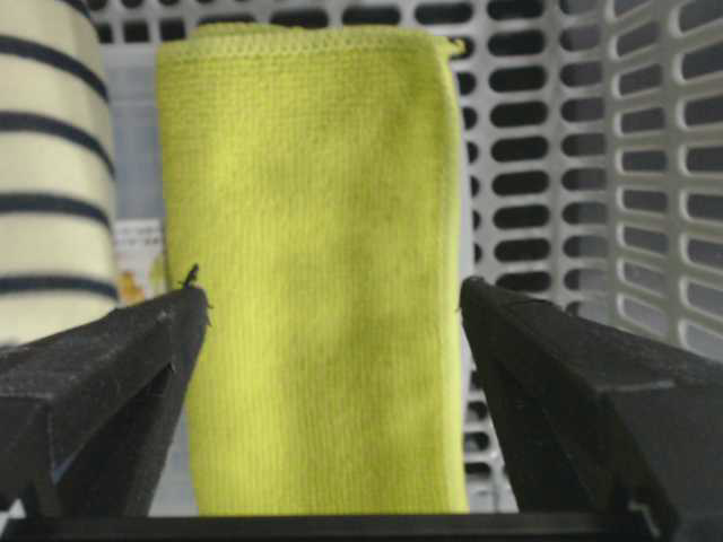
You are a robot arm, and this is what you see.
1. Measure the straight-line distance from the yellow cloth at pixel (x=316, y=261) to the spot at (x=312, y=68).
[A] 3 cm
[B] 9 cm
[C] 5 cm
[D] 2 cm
C
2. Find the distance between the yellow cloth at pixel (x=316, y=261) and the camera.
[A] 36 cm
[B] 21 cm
B
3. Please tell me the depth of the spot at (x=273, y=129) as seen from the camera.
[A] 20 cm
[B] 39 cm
A
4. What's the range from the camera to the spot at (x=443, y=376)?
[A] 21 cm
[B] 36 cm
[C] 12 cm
A
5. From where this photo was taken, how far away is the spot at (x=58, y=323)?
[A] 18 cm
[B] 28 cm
A
